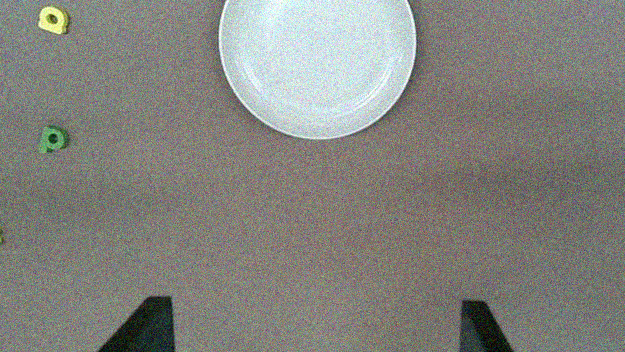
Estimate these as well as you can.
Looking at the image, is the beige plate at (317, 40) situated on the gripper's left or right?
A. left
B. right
A.
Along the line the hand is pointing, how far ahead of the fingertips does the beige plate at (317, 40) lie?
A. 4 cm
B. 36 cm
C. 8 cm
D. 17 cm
B.
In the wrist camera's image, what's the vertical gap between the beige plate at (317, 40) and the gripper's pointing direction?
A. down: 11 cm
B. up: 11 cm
B.
